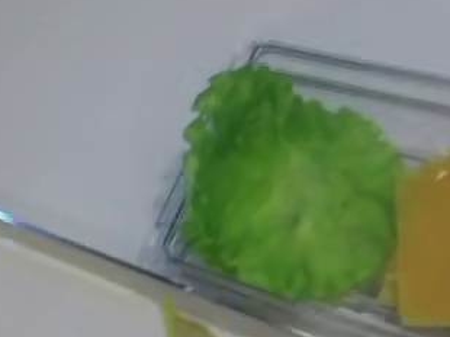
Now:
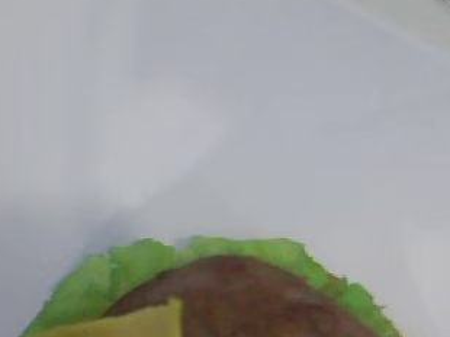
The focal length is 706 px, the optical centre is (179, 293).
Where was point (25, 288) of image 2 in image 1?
out of view
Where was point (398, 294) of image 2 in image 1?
out of view
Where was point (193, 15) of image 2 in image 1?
[66, 335]
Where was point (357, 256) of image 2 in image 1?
out of view
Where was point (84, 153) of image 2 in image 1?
out of view
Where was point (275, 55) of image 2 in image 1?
out of view
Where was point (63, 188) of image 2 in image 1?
out of view
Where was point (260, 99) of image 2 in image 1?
out of view
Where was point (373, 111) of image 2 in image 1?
out of view
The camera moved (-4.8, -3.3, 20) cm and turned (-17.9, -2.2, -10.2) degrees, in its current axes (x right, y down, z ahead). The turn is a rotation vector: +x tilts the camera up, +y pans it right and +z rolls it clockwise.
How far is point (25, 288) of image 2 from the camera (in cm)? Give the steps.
In image 1: out of view, so can't triangulate
Depth ~ 22.8 cm
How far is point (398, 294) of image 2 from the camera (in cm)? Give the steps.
In image 1: out of view, so can't triangulate
Depth ~ 19.7 cm
